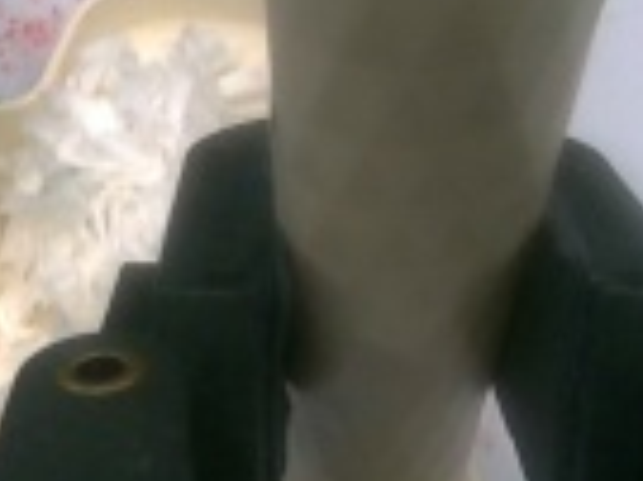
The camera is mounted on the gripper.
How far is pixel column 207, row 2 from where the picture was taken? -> approximately 0.32 metres
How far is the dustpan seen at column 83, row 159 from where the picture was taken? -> approximately 0.26 metres
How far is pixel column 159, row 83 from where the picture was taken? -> approximately 0.28 metres
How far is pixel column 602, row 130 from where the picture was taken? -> approximately 0.32 metres
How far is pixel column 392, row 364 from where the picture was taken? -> approximately 0.09 metres
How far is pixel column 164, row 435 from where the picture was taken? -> approximately 0.07 metres
